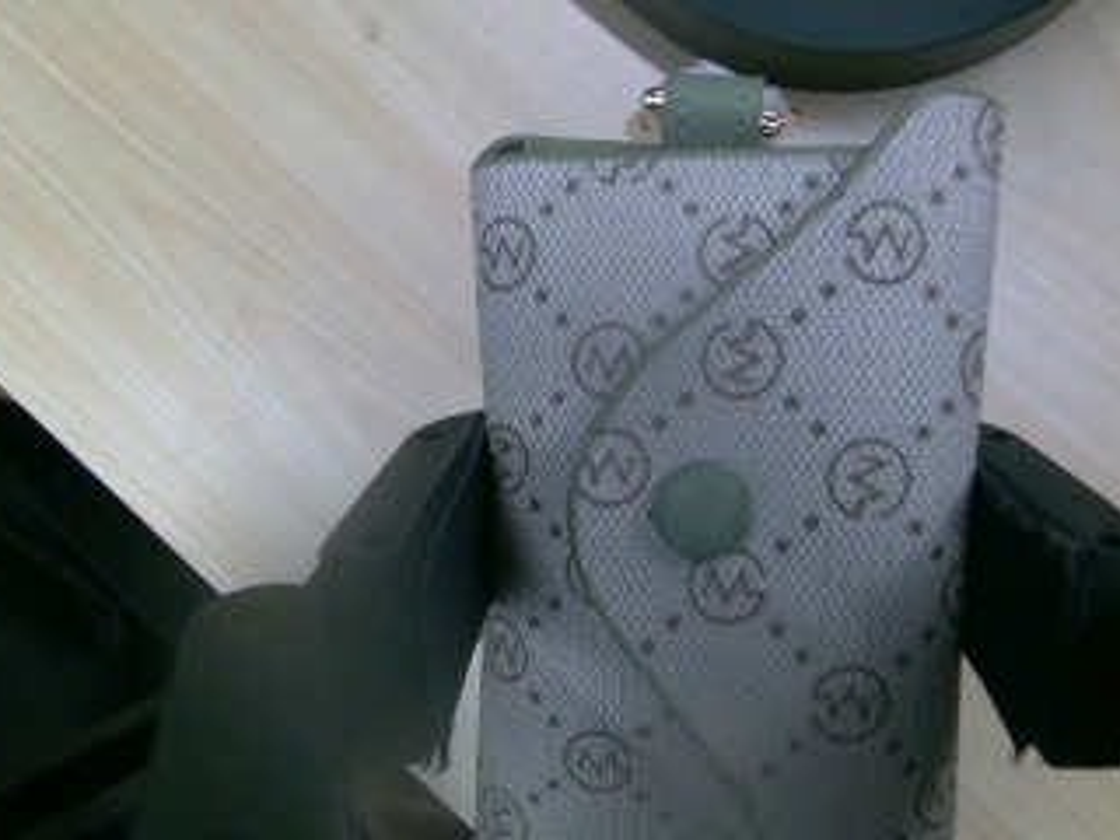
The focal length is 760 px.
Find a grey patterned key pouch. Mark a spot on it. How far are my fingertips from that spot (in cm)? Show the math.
Where the fingertips would meet: at (696, 463), depth ≈ 11.2 cm
Grey patterned key pouch: at (733, 292), depth ≈ 7.6 cm
Ahead = object depth - fingertip depth = 7.6 - 11.2 = -3.6 cm
Right of the fingertips ≈ 0.1 cm
Down from the fingertips ≈ -1.9 cm
Total distance = sqrt(ahead^2 + right^2 + down^2) = sqrt((-3.6)^2 + 0.1^2 + (-1.9)^2) = 4.1 cm
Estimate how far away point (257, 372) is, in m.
0.211
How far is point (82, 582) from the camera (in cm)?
27.4
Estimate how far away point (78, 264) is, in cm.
21.5
